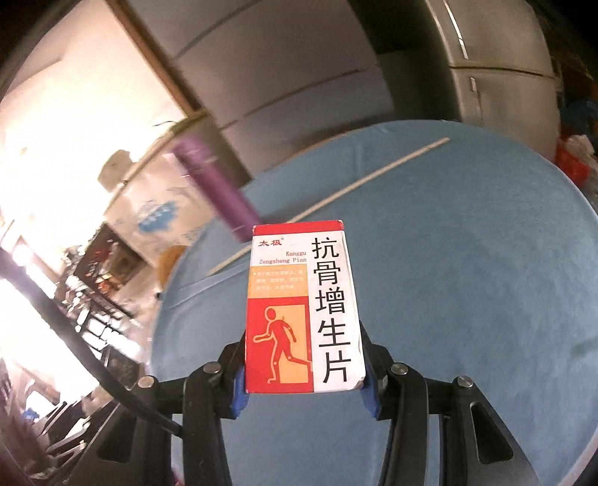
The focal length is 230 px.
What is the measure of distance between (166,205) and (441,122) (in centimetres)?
125.9

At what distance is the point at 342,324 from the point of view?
90mm

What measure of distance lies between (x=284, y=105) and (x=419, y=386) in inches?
29.33

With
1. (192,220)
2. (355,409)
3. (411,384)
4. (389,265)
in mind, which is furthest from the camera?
(192,220)

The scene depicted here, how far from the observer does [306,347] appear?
0.09 meters

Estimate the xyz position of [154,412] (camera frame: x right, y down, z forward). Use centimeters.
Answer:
(-4.6, 4.6, 4.8)

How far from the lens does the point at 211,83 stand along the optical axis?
1.711 ft

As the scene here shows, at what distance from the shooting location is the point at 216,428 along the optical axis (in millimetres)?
48

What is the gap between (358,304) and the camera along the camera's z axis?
0.818 ft

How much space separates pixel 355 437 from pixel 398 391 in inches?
5.95

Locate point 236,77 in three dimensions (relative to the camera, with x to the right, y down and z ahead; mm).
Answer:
(-203, -568, 506)

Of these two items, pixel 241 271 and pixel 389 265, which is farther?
pixel 241 271

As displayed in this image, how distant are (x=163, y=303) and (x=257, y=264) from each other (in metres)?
0.44

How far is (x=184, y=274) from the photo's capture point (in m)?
0.47

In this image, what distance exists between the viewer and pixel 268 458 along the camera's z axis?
0.17 meters

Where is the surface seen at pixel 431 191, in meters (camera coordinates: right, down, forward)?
(0.198, -0.112, 0.302)

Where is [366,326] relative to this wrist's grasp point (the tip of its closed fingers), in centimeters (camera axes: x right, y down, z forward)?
(6.6, 2.9, 10.0)

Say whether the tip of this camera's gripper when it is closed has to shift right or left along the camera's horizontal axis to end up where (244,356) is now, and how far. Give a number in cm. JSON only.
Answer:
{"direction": "left", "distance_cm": 2.4}

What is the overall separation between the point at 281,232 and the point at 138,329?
86.35 inches

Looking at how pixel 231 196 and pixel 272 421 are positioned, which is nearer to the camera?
pixel 272 421

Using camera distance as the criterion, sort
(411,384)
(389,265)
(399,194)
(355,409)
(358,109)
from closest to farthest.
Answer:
(411,384) → (355,409) → (389,265) → (399,194) → (358,109)

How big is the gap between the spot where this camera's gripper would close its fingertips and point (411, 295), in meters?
0.15

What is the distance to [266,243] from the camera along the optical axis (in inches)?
4.46

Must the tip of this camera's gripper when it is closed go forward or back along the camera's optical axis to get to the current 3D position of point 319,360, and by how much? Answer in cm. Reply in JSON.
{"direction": "back", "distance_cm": 4.7}

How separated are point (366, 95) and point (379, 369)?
0.71 m

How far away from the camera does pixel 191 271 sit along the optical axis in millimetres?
464
